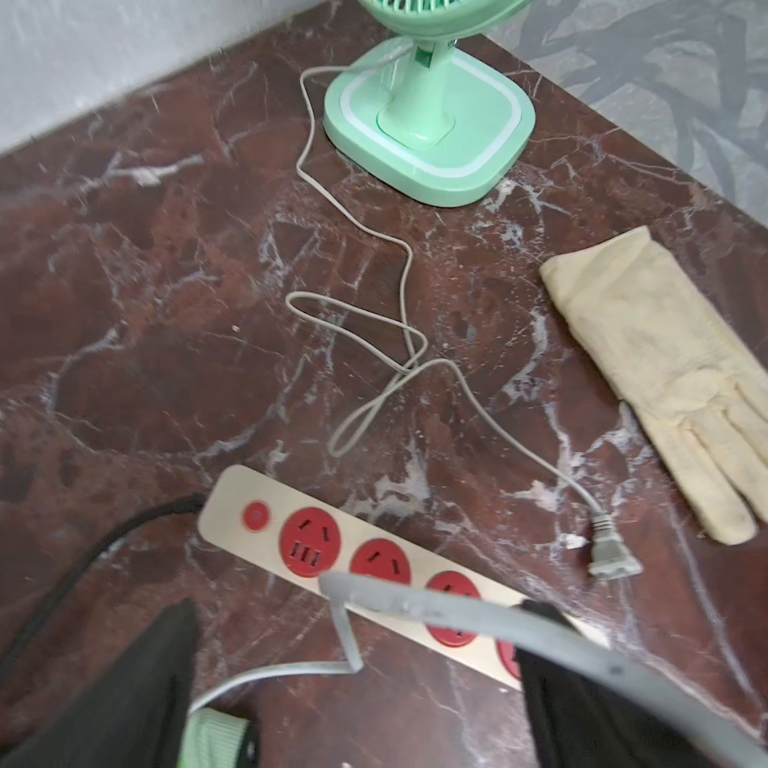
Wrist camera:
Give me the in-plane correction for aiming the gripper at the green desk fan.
Shift it 6.9 cm right and 11.2 cm up.
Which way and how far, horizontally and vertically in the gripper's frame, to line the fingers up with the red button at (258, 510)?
To line the gripper up with the red button at (258, 510) in its own frame, it should move 5.9 cm left and 9.4 cm down.
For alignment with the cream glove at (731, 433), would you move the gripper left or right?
Right.
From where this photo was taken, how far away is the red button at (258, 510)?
26.0 cm or so.
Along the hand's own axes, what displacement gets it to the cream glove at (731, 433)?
It's 29.0 cm right, 9.4 cm down and 21.6 cm forward in the gripper's frame.
